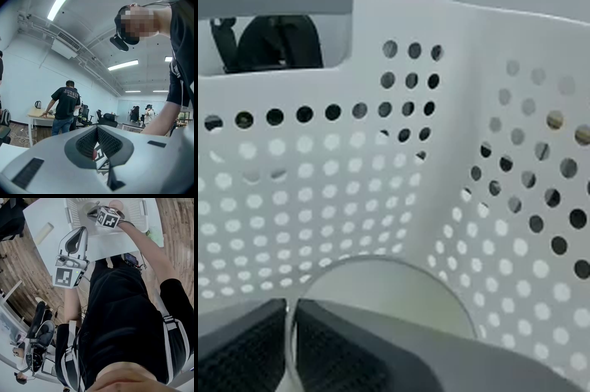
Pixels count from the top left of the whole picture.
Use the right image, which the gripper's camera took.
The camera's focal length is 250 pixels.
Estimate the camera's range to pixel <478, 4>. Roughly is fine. Close to 206 cm.
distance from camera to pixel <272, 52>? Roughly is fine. Roughly 143 cm.
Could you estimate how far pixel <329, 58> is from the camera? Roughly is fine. 243 cm.
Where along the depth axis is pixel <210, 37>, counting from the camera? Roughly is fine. Pixel <210, 37> sits about 157 cm away.
